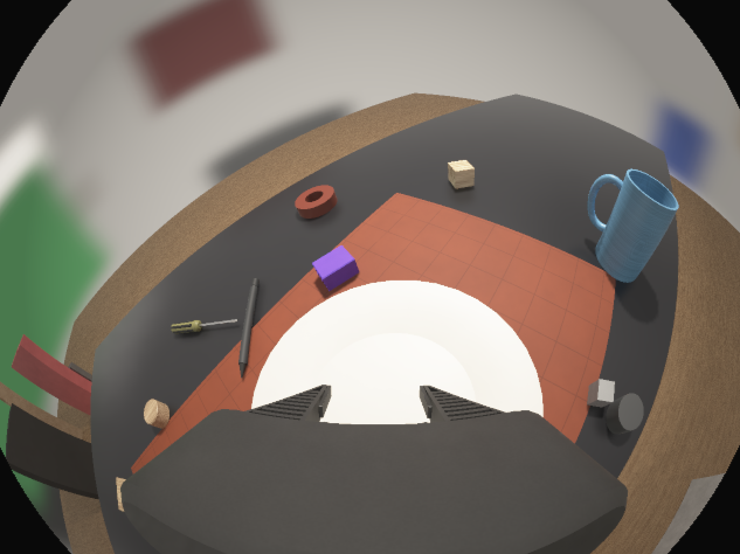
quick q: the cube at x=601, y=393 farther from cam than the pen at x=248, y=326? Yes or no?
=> No.
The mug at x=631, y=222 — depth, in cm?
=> 15.1
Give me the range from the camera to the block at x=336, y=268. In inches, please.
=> 10.6
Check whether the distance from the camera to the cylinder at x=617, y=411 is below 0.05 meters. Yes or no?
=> No.
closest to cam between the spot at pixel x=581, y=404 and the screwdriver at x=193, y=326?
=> spot at pixel x=581, y=404
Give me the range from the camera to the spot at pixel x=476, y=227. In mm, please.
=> 296
